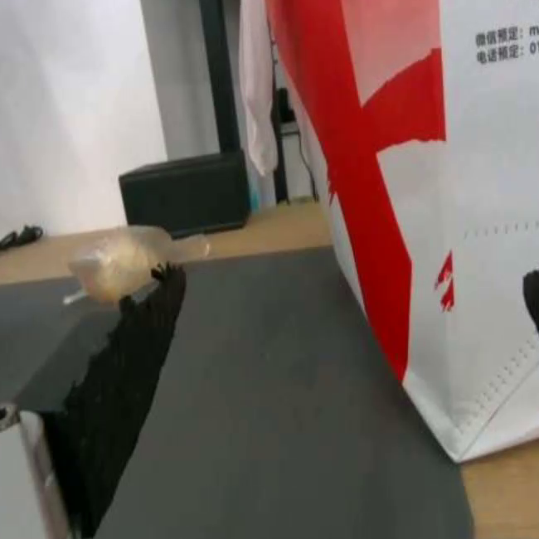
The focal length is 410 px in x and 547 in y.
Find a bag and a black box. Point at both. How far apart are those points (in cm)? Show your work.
Bag: at (502, 129), depth ≈ 18.5 cm
Black box: at (190, 196), depth ≈ 69.1 cm
Gap across the image ≈ 31.2 cm
Depth gap = 69.1 − 18.5 = 50.6 cm
Distance = √(gap across the image² + depth gap²) = √(31.2² + 50.6²) = 59.4 cm
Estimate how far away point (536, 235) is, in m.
0.20
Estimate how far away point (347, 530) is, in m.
0.20
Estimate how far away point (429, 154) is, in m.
0.19
